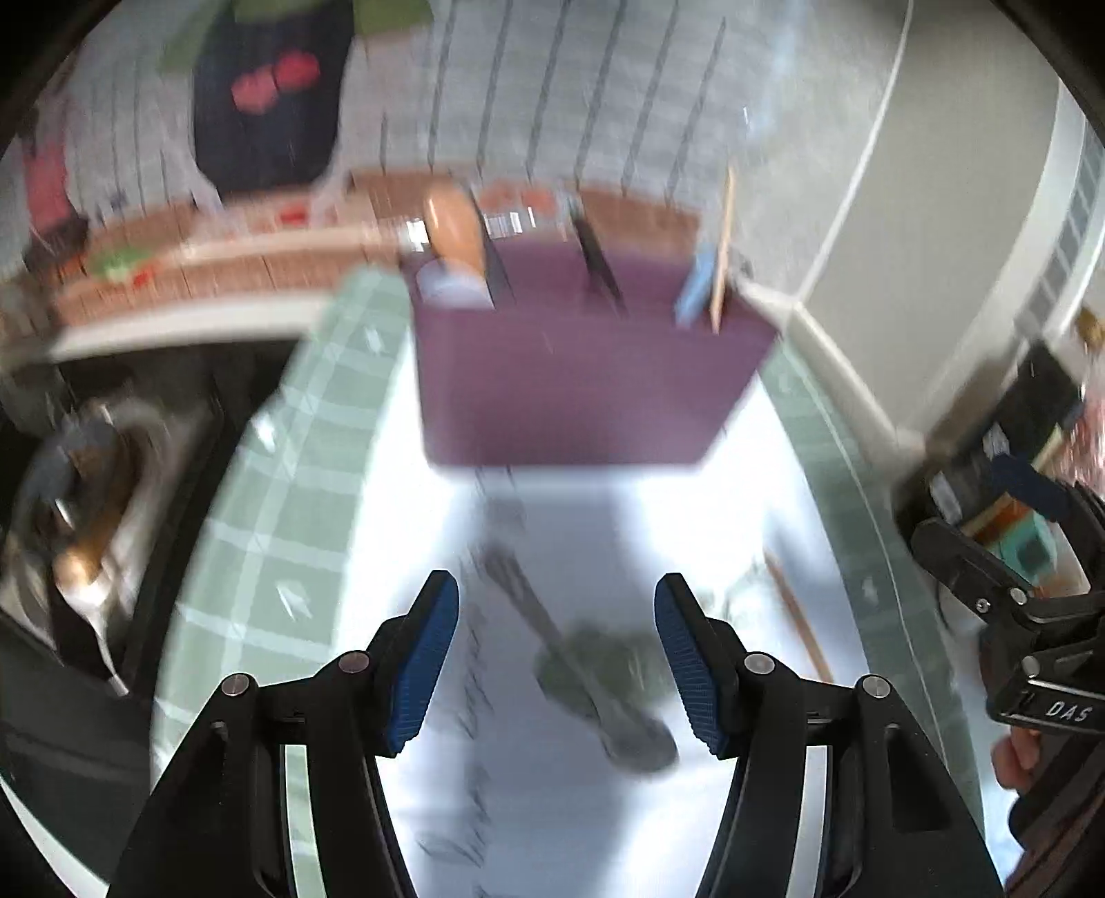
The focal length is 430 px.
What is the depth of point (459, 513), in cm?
21.9
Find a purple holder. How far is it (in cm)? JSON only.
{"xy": [546, 378], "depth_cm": 19.0}
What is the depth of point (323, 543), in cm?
18.8
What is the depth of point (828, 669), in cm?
19.0
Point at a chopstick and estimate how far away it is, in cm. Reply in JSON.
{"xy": [723, 263], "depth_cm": 23.1}
